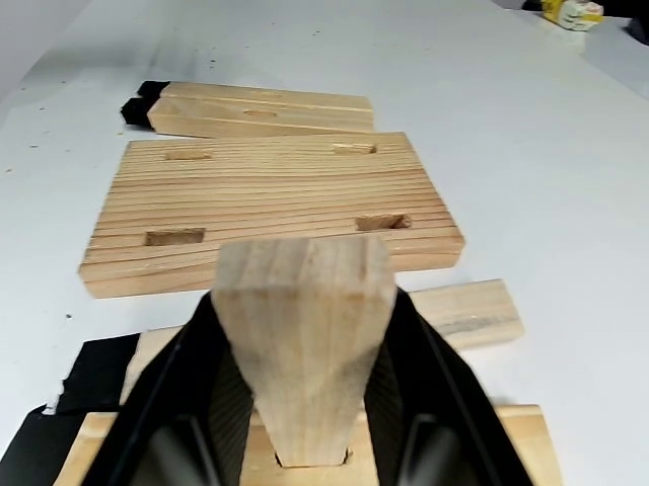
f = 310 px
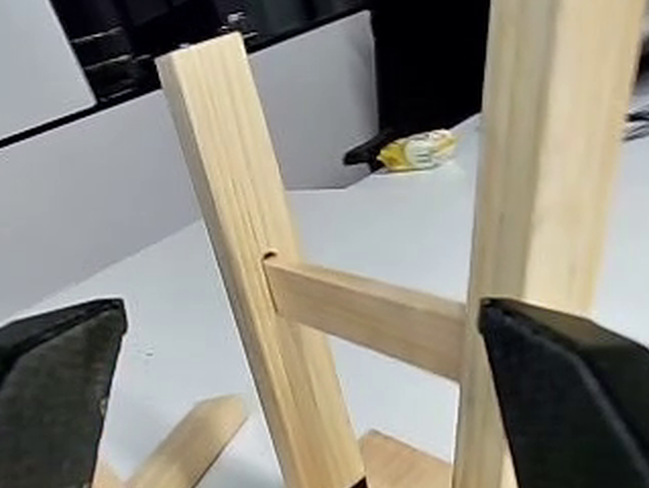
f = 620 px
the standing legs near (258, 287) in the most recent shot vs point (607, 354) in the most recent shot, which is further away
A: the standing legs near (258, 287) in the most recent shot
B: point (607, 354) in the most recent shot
A: the standing legs near (258, 287) in the most recent shot
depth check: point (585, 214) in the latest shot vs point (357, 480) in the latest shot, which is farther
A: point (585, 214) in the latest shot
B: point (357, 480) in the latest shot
B: point (357, 480) in the latest shot
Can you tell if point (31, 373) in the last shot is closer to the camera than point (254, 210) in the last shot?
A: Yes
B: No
A: Yes
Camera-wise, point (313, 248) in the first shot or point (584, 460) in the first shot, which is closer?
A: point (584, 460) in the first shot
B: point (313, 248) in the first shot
B: point (313, 248) in the first shot
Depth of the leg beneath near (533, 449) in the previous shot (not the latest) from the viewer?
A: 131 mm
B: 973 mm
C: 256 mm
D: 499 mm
A: 131 mm
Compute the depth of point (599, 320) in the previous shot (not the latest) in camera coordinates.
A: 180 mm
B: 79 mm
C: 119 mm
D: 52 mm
A: 180 mm
